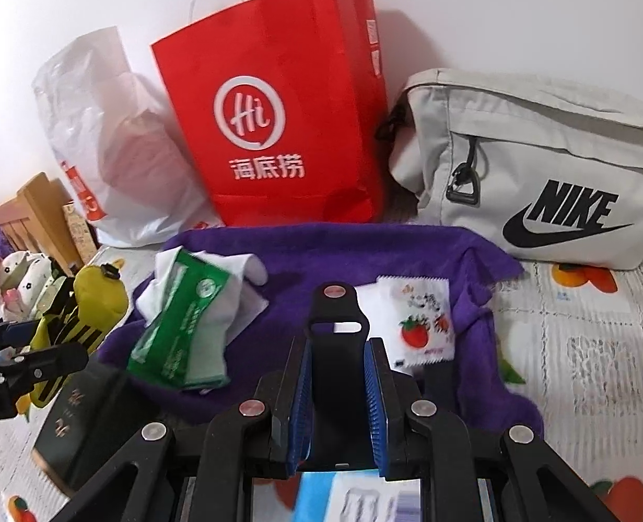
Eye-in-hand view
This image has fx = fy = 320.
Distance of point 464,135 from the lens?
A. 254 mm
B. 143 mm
A.
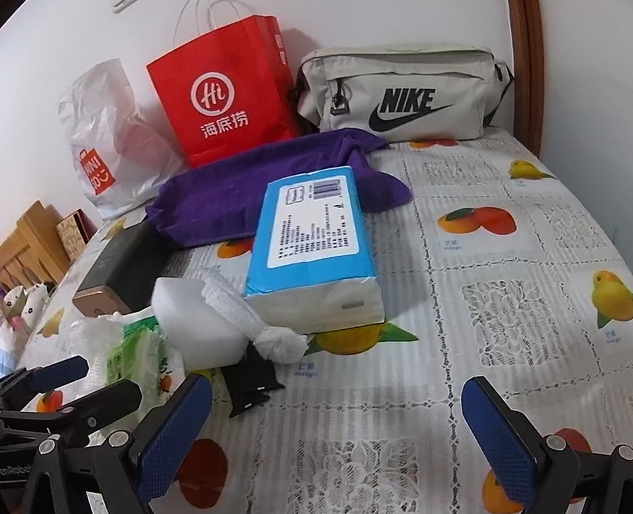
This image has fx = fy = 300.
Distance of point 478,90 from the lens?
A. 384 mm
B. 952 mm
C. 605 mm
A.
